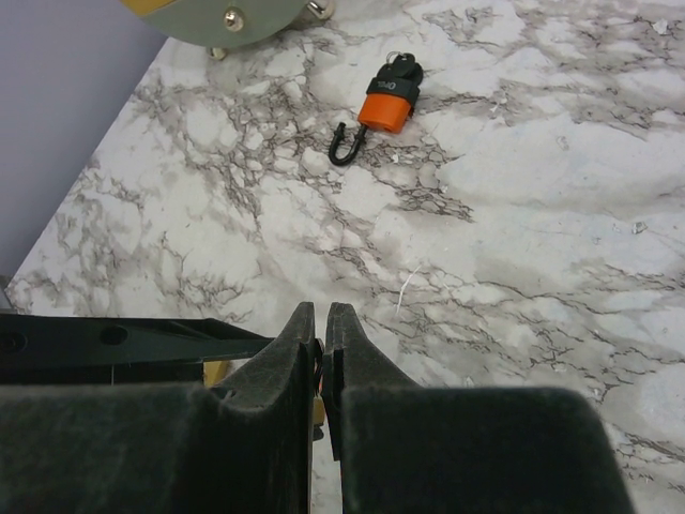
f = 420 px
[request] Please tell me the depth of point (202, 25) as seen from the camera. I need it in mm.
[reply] About 457 millimetres.
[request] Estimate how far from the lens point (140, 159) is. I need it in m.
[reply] Depth: 0.545 metres.
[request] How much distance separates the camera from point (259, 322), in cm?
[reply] Around 37.3 centimetres.
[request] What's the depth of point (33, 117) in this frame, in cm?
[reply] About 57.4 centimetres from the camera.
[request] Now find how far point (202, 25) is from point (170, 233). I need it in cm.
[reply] 23.2 centimetres or so.
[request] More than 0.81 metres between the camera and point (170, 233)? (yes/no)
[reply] no
